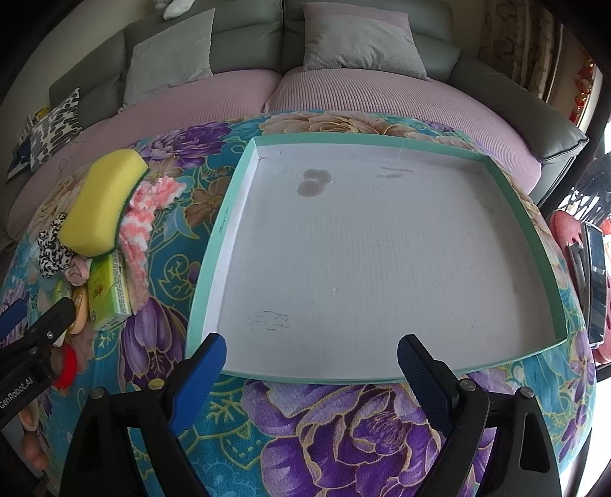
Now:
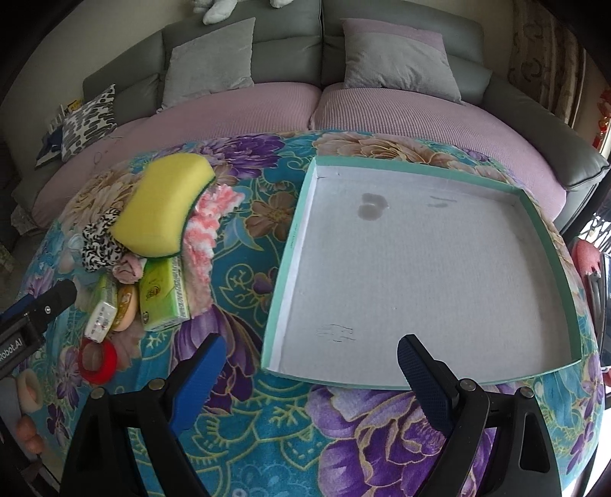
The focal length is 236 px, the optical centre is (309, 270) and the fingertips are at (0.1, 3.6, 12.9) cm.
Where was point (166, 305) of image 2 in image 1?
[108, 303]
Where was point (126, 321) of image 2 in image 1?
[79, 323]
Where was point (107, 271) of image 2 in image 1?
[63, 276]
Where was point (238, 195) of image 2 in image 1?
[180, 186]
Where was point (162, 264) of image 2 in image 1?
[105, 262]
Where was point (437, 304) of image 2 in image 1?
[385, 283]
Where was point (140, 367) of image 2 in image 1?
[95, 368]
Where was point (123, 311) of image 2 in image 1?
[76, 313]
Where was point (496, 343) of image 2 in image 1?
[461, 324]
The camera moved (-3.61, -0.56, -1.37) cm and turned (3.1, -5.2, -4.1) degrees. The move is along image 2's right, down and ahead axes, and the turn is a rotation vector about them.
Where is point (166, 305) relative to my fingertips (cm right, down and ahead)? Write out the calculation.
Same point in image 1: (108, 303)
Lens distortion: too large to triangulate
Depth: about 16.4 cm
Right of the camera: about -11.7 cm
Down from the camera: about 2.9 cm
From the fingertips = (right, down, depth) - fingertips = (-11.7, 2.9, 16.4) - (0.1, 3.6, 12.9) = (-11.8, -0.7, 3.5) cm
Is that point where the fingertips would close? no
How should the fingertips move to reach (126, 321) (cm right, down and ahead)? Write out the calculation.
Same point in image 1: (79, 323)
Lens distortion: too large to triangulate
Depth: about 16.7 cm
Right of the camera: about -17.2 cm
Down from the camera: about 4.8 cm
From the fingertips = (right, down, depth) - fingertips = (-17.2, 4.8, 16.7) - (0.1, 3.6, 12.9) = (-17.3, 1.2, 3.8) cm
Is that point where the fingertips would close? no
